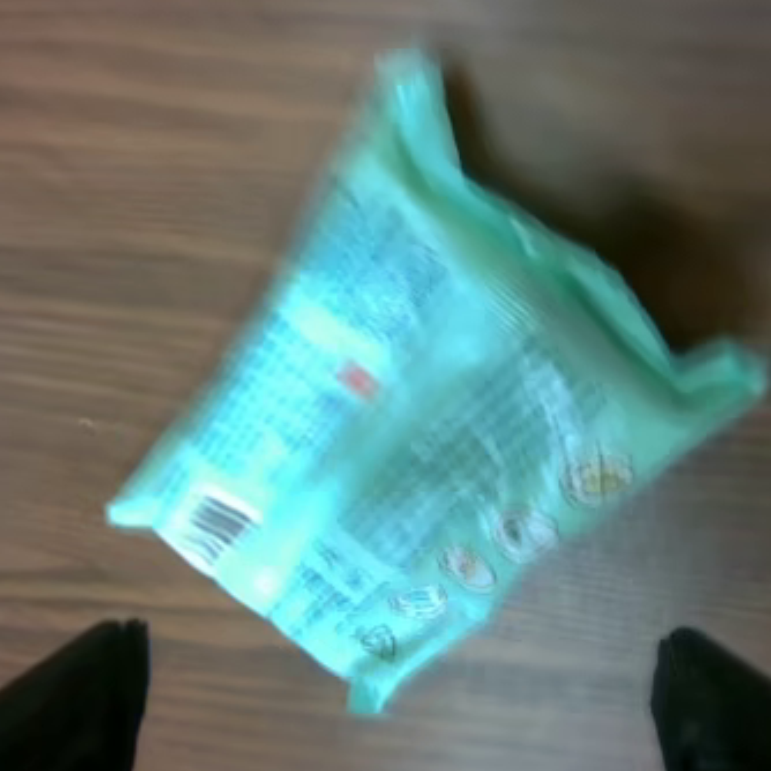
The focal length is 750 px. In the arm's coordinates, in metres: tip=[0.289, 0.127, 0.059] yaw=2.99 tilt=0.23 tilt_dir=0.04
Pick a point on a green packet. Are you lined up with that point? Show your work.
Green packet: at (412, 414)
Going straight down, the gripper lands at: (458, 480)
Gap right in the picture ≈ -0.009 m
Gap up in the picture ≈ 0.012 m
Picture right, in the arm's axes = (cos(yaw), sin(yaw)) = (cos(2.99), sin(2.99)) = (-0.989, 0.151)
Picture up, in the arm's axes = (-sin(yaw), cos(yaw)) = (-0.151, -0.989)
Move = gap right × picture right + gap up × picture up = -0.009 × (-0.989, 0.151) + 0.012 × (-0.151, -0.989) = (0.007, -0.013) m
Target = tip + move = (0.289, 0.127) + (0.007, -0.013) = (0.296, 0.114) m
Distance to move = √(0.007² + (-0.013)²) = 0.015 m
Lined up (within 0.02 m)? 0.015 < 0.02, so yes
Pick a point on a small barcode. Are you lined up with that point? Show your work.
Small barcode: at (218, 522)
Going straight down, the gripper lands at: (458, 480)
Gap right in the picture ≈ -0.051 m
Gap up in the picture ≈ -0.020 m
Picture right, in the arm's axes = (cos(yaw), sin(yaw)) = (cos(2.99), sin(2.99)) = (-0.989, 0.151)
Picture up, in the arm's axes = (-sin(yaw), cos(yaw)) = (-0.151, -0.989)
Move = gap right × picture right + gap up × picture up = -0.051 × (-0.989, 0.151) + (-0.020) × (-0.151, -0.989) = (0.053, 0.012) m
Target = tip + move = (0.289, 0.127) + (0.053, 0.012) = (0.342, 0.139) m
Distance to move = √(0.053² + 0.012²) = 0.054 m
Lined up (within 0.02 m)? 0.054 ≥ 0.02, so no
